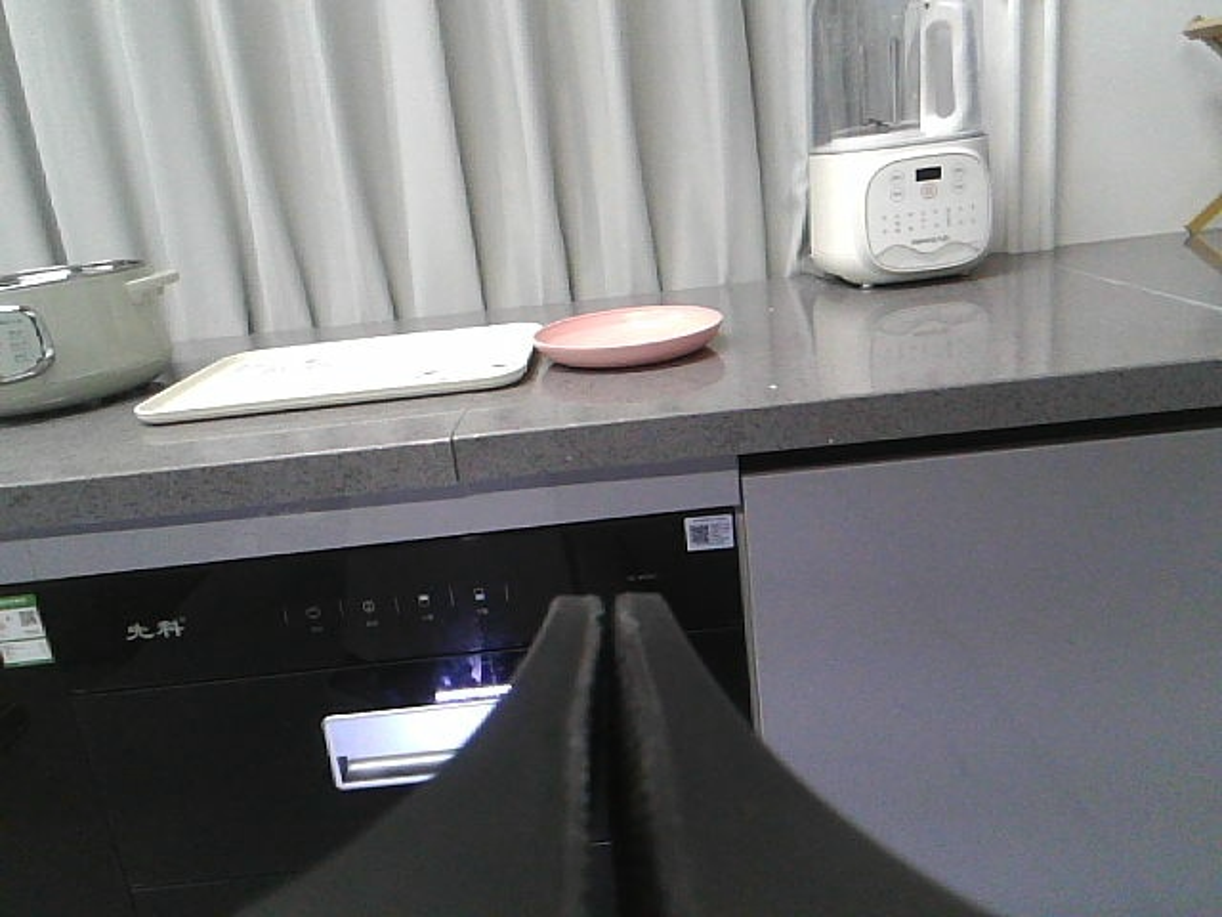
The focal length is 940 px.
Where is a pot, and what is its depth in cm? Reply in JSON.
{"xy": [83, 325], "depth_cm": 97.0}
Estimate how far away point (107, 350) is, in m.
0.99
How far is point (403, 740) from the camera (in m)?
0.85
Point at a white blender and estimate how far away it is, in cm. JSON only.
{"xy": [902, 195], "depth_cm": 111.5}
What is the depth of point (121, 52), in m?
1.28
